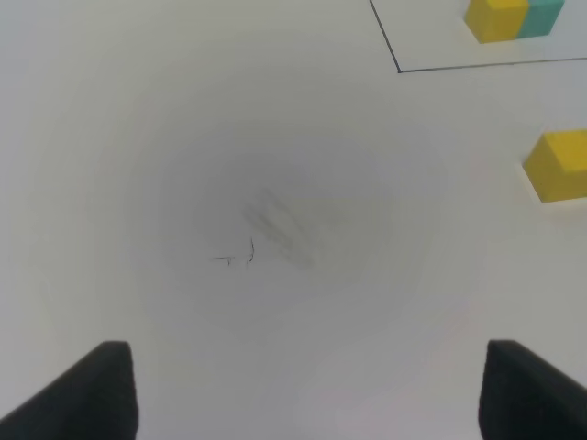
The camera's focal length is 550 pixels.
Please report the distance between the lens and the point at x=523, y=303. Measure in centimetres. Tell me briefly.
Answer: The estimated depth of the point at x=523, y=303 from the camera is 38.7 centimetres.
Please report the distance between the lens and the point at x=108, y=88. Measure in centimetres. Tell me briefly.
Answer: The estimated depth of the point at x=108, y=88 from the camera is 48.4 centimetres.
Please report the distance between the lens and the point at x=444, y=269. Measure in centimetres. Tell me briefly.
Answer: The estimated depth of the point at x=444, y=269 from the camera is 40.0 centimetres.
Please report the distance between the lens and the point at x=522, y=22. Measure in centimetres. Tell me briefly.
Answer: The estimated depth of the point at x=522, y=22 from the camera is 54.7 centimetres.
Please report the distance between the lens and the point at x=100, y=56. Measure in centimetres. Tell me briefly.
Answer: The estimated depth of the point at x=100, y=56 from the camera is 50.7 centimetres.
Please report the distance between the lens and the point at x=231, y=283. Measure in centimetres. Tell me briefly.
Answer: The estimated depth of the point at x=231, y=283 from the camera is 38.2 centimetres.
